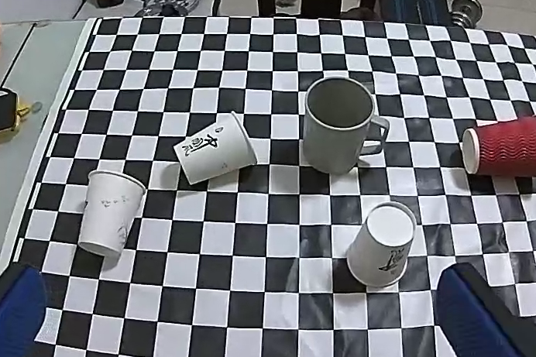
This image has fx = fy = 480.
How about the white paper cup near (x=111, y=204), does it exceed 46 mm across? yes
How far is the white paper cup near (x=111, y=204) from the red ribbed paper cup near (x=512, y=148)? Give it in millimeters. 496
Please tell me the depth of the grey mug near (x=361, y=137) as seen from the camera. Give it in millimeters. 552
Measure the white paper cup near (x=111, y=204) for me, longest side. Give it in millimeters. 98
Estimate the camera's range to the white paper cup near (x=111, y=204). Give it in millimeters. 521
